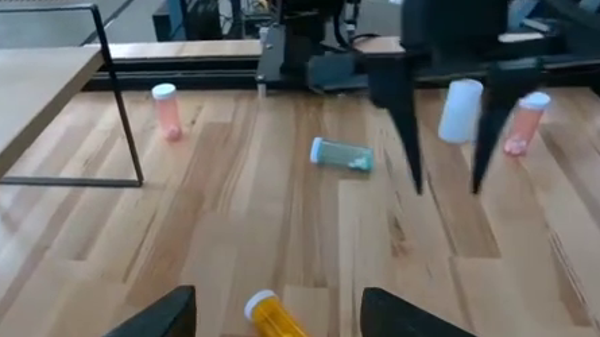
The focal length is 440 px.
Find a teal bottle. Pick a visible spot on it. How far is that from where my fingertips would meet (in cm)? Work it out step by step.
Where the fingertips would meet: at (287, 309), depth ≈ 11.0 cm
Teal bottle: at (341, 154), depth ≈ 44.9 cm
Forward = object depth − fingertip depth = 44.9 − 11.0 = 33.9 cm
Right of the fingertips ≈ 8.7 cm
Down from the fingertips ≈ -10.0 cm
Total distance = √(forward² + right² + down²) = √(33.9² + 8.7² + (-10.0)²) = 36.4 cm
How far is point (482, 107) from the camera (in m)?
0.28
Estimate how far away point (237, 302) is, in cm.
33.9
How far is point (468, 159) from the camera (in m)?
0.45
